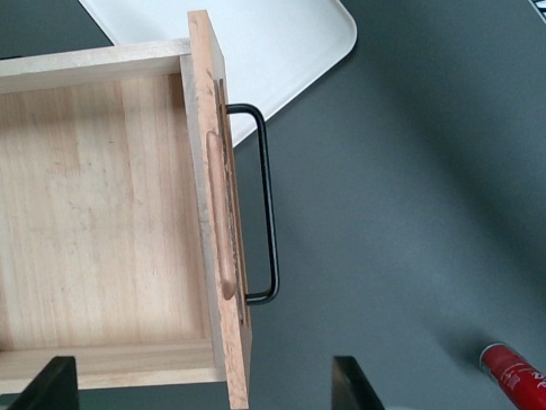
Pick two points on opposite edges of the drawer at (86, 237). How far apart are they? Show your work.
Physical size ≈ 28.3 cm
Endpoints: (50, 55), (116, 386)
Size in pixels = √((116 - 50)² + (386 - 55)²) = 338 px
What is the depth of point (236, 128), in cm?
60.4
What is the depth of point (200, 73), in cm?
31.1
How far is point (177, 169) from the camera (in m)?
0.419
